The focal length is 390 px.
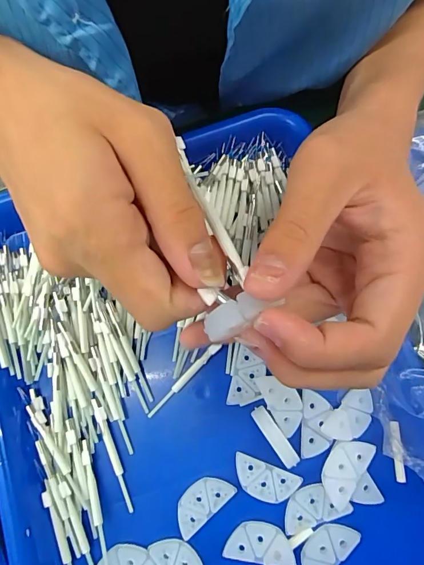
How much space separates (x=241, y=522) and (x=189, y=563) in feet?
0.12

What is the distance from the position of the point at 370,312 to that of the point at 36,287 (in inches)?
8.05

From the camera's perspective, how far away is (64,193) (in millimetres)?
135

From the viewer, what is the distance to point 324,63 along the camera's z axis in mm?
238

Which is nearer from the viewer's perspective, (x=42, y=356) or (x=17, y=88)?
(x=17, y=88)

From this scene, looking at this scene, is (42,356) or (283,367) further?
(42,356)

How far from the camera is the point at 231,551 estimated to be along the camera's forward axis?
8.77 inches

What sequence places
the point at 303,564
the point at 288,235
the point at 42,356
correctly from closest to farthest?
the point at 288,235, the point at 303,564, the point at 42,356

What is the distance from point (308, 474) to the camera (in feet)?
0.76

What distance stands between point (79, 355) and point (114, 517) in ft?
0.32

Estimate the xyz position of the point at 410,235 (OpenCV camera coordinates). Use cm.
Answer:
(7.4, -1.7, 14.7)

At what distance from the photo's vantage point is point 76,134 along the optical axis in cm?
14.0

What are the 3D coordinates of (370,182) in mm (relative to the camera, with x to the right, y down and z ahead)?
(62, -39, 154)

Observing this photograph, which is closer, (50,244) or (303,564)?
(50,244)

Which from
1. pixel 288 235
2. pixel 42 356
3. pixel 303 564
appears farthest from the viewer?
pixel 42 356

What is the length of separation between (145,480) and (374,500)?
0.13 meters

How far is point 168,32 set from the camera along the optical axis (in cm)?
21.7

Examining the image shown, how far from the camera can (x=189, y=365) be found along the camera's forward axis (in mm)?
253

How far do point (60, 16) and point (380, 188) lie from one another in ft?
0.49

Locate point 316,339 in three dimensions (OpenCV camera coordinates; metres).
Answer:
(0.036, 0.020, 0.136)

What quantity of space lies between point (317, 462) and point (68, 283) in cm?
18.8

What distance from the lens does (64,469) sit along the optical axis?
23.4 cm

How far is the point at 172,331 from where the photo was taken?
0.26 meters
